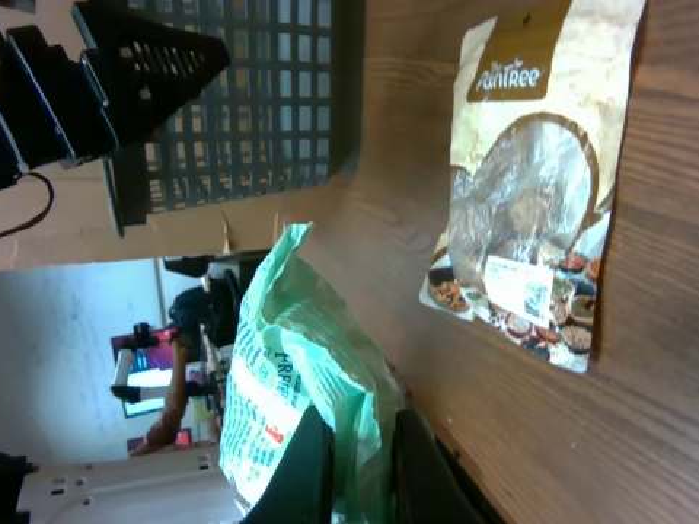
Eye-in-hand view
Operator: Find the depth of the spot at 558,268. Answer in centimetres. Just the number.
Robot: 28.4
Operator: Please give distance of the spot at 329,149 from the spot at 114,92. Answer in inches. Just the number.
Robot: 13.1
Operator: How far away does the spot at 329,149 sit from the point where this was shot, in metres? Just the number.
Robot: 0.559
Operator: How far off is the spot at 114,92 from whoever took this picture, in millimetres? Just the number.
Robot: 243
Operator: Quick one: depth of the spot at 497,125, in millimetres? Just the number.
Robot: 310
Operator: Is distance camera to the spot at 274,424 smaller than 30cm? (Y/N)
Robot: Y
